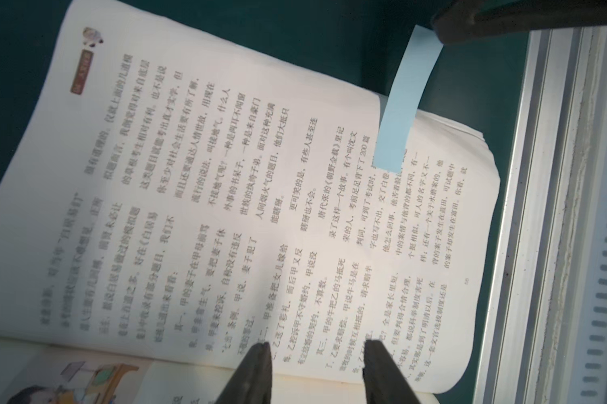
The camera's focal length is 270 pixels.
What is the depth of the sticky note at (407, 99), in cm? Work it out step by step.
Actual size ~ 1.9 cm
Opposite edges: (389, 93), (418, 103)
Size in the image = sqrt((418 - 389)**2 + (103 - 93)**2) = 31 px
Distance = focal length * actual size / size in the image = 270 * 1.9 / 31 = 16.5 cm
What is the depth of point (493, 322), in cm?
20.3
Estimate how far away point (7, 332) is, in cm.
12.8
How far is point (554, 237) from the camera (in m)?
0.21
